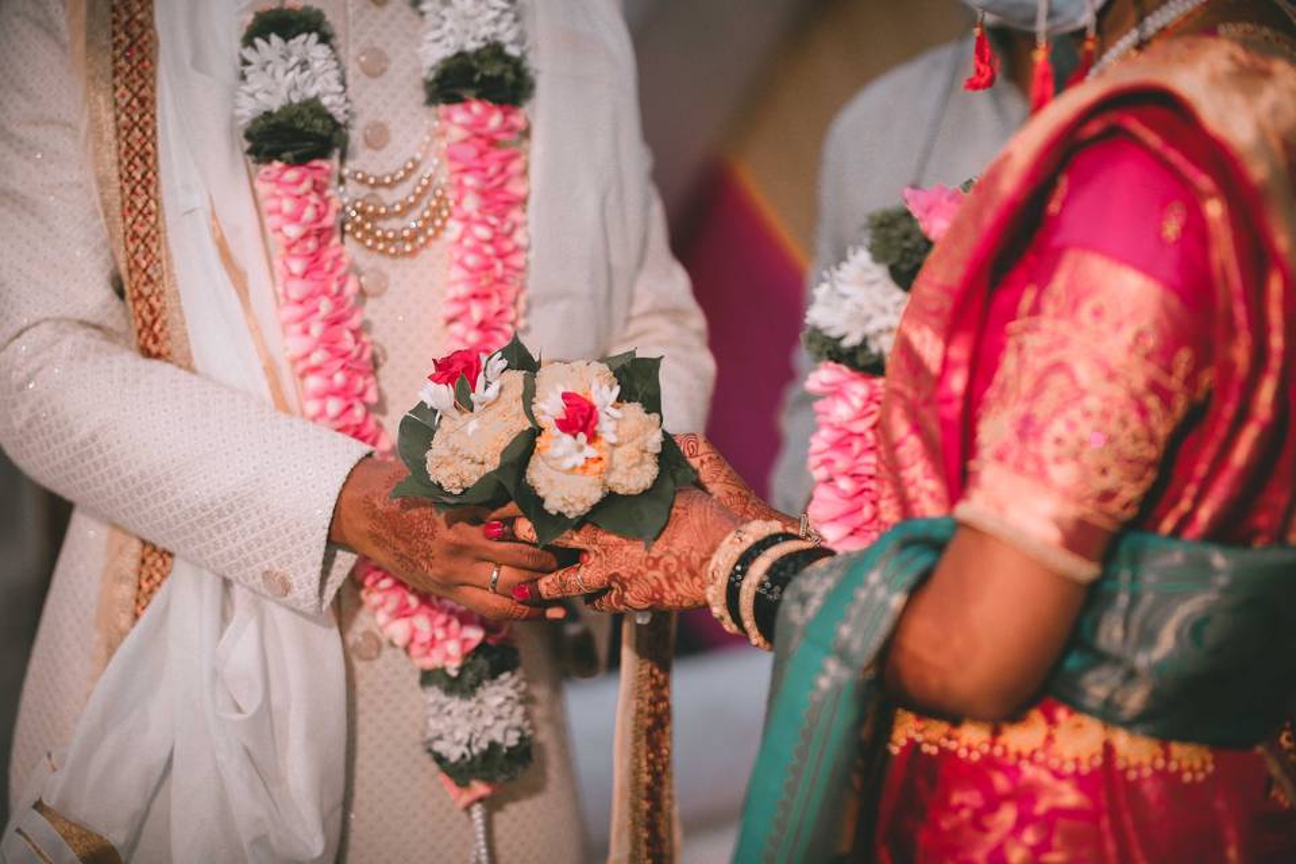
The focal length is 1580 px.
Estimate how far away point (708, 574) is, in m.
1.35
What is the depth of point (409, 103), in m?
1.66
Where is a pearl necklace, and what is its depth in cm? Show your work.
Position in the image: (397, 208)
Edge pixels: (355, 239), (439, 168)
Size in the image = √((439 − 355)² + (239 − 168)²) = 110 px
Actual size ≈ 11.4 cm
Depth = focal length × actual size ÷ size in the image = 1580 × 11.4 ÷ 110 = 163.7 cm
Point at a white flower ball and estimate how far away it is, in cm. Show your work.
Position in the image: (477, 436)
Edge pixels: (436, 482), (524, 375)
Size in the image = √((524 − 436)² + (482 − 375)²) = 139 px
Actual size ≈ 12.1 cm
Depth = focal length × actual size ÷ size in the image = 1580 × 12.1 ÷ 139 = 137.5 cm
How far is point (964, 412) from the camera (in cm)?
122.3
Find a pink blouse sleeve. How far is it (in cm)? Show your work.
Position in the image: (1092, 358)
Edge pixels: (1040, 560), (1145, 147)
Size in the image = √((1145 − 1040)² + (560 − 147)²) = 426 px
Actual size ≈ 30.3 cm
Depth = focal length × actual size ÷ size in the image = 1580 × 30.3 ÷ 426 = 112.4 cm
